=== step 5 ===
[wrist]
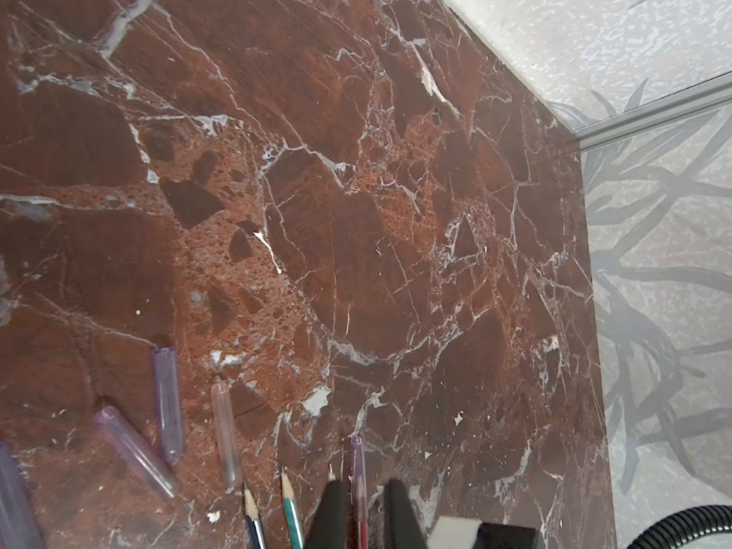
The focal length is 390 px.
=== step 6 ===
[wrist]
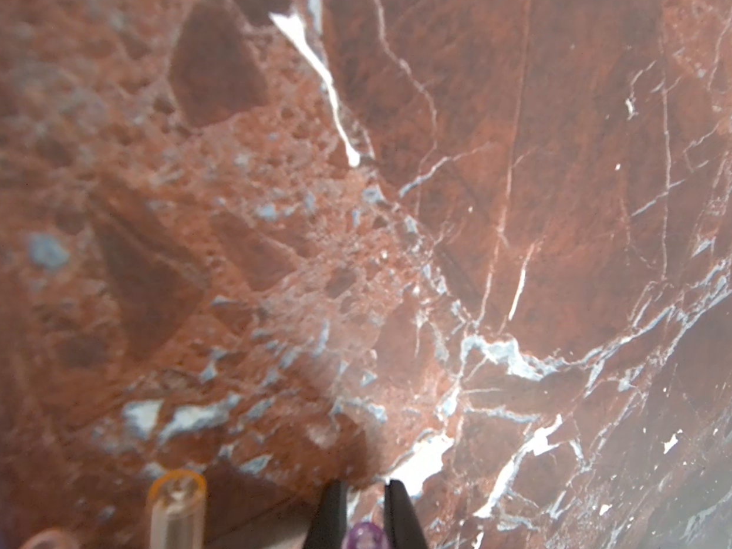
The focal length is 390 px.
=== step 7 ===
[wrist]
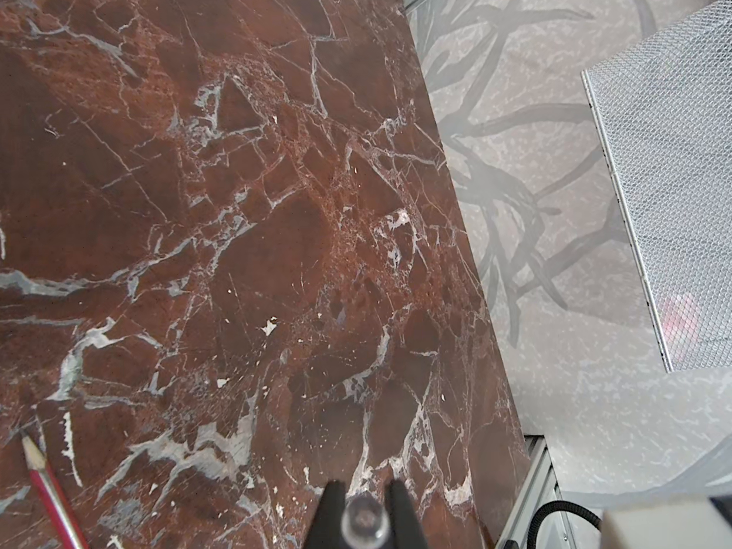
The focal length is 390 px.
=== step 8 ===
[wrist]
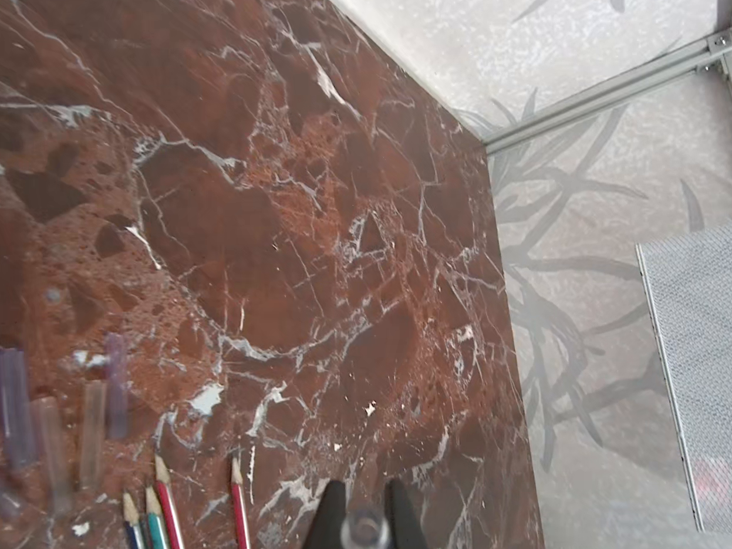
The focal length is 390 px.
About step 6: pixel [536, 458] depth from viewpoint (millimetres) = 136
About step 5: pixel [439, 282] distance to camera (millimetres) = 353
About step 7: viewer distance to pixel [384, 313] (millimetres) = 391
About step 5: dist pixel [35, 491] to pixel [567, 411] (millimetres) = 543
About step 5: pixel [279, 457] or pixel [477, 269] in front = pixel [279, 457]
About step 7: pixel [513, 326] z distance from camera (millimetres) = 659
